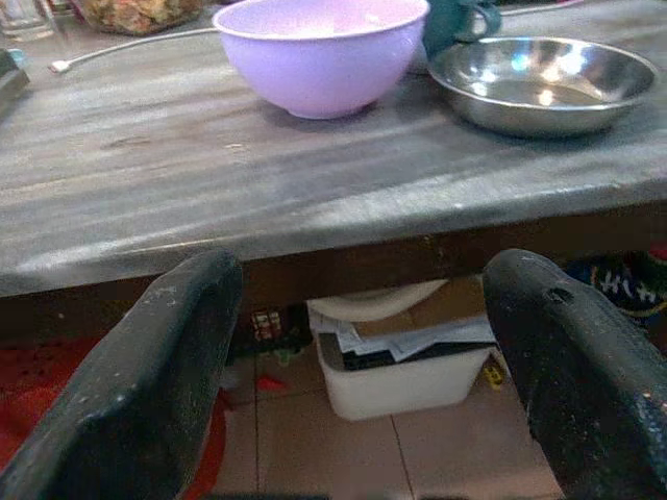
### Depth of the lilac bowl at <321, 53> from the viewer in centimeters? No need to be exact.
24

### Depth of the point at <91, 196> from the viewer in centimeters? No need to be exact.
24

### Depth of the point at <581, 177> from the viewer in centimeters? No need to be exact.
23

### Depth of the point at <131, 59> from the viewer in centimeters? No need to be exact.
41

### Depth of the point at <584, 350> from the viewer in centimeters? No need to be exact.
6

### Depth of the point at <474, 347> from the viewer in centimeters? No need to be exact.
72

